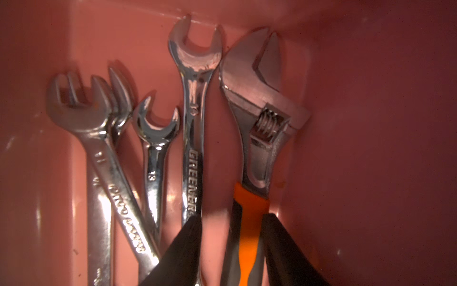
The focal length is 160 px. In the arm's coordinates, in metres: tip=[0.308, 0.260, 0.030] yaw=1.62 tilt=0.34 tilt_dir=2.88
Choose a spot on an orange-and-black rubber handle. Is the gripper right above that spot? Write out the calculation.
Orange-and-black rubber handle: at (243, 259)
Going straight down, the gripper lands at: (228, 227)
Gap right in the image ~ 0.008 m
Gap up in the image ~ -0.015 m
Image right, in the arm's axes = (cos(yaw), sin(yaw)) = (cos(1.62), sin(1.62)) = (-0.049, 0.999)
Image up, in the arm's axes = (-sin(yaw), cos(yaw)) = (-0.999, -0.049)
Move = gap right * image right + gap up * image up = 0.008 * (-0.049, 0.999) + (-0.015) * (-0.999, -0.049) = (0.015, 0.009) m
New position = tip + move = (0.308, 0.260) + (0.015, 0.009) = (0.323, 0.269) m
Length of the move = sqrt(0.015**2 + 0.009**2) = 0.017 m
Lined up (within 0.02 m)? 0.017 < 0.02, so yes
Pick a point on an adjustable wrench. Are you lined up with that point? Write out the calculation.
Adjustable wrench: at (270, 118)
Going straight down, the gripper lands at: (228, 227)
Gap right in the image ~ 0.024 m
Gap up in the image ~ 0.062 m
Image right, in the arm's axes = (cos(yaw), sin(yaw)) = (cos(1.62), sin(1.62)) = (-0.049, 0.999)
Image up, in the arm's axes = (-sin(yaw), cos(yaw)) = (-0.999, -0.049)
Move = gap right * image right + gap up * image up = 0.024 * (-0.049, 0.999) + 0.062 * (-0.999, -0.049) = (-0.063, 0.021) m
New position = tip + move = (0.308, 0.260) + (-0.063, 0.021) = (0.245, 0.281) m
Length of the move = sqrt((-0.063)**2 + 0.021**2) = 0.066 m
Lined up (within 0.02 m)? 0.066 >= 0.02, so no
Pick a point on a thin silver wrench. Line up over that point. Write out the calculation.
Thin silver wrench: at (86, 120)
Going straight down, the gripper lands at: (228, 227)
Gap right in the image ~ -0.072 m
Gap up in the image ~ 0.061 m
Image right, in the arm's axes = (cos(yaw), sin(yaw)) = (cos(1.62), sin(1.62)) = (-0.049, 0.999)
Image up, in the arm's axes = (-sin(yaw), cos(yaw)) = (-0.999, -0.049)
Move = gap right * image right + gap up * image up = -0.072 * (-0.049, 0.999) + 0.061 * (-0.999, -0.049) = (-0.057, -0.075) m
New position = tip + move = (0.308, 0.260) + (-0.057, -0.075) = (0.251, 0.185) m
Length of the move = sqrt((-0.057)**2 + (-0.075)**2) = 0.094 m
Lined up to begin with (within 0.02 m)? 0.094 >= 0.02, so no
